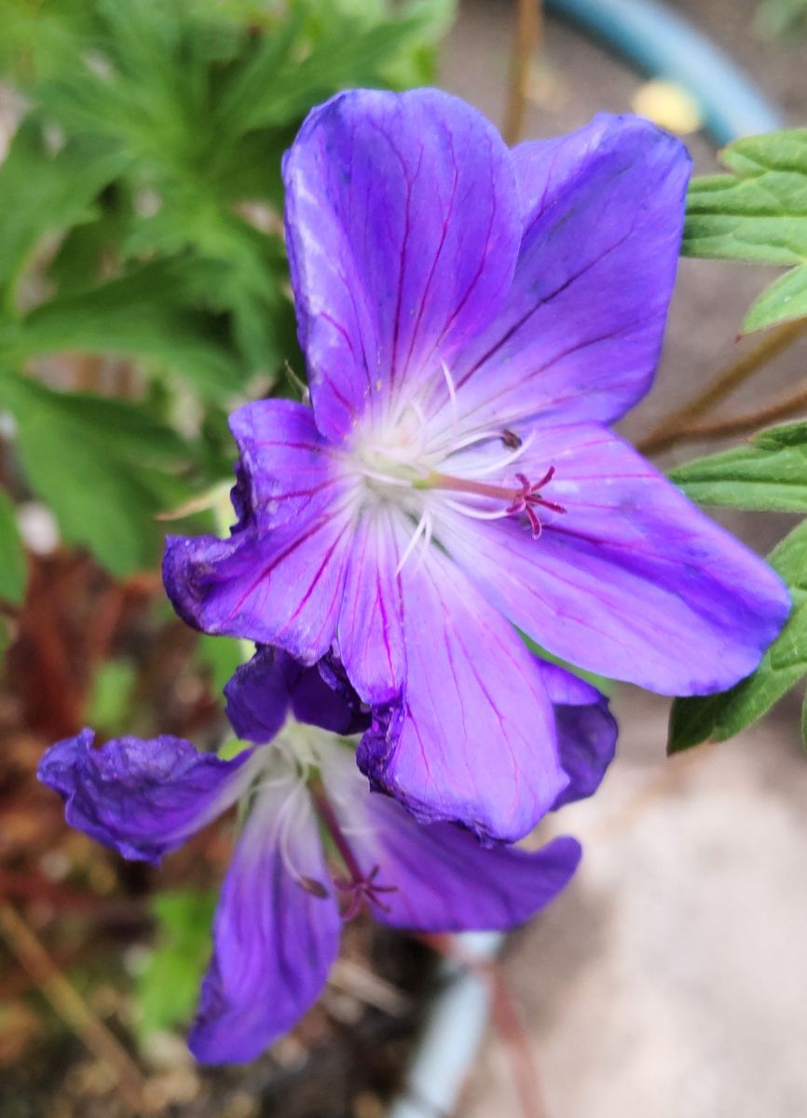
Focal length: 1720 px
Compute the depth of the withered purple petal near (142, 790) in camera coordinates. (in centimetres)
10.9 cm

How far is the spot at (608, 211) from me, looking through this camera (centimetres)?
11.0 cm

Roughly how far is the spot at (608, 211) from the withered purple petal near (142, 790) in the actual scene (centimetres)?
4.7 cm

From the camera, how far is the pistil near (499, 493) (centimetres)?
11.6 cm

How far is the spot at (606, 556) from where the picture was taken (centimetres)?
11.5 cm

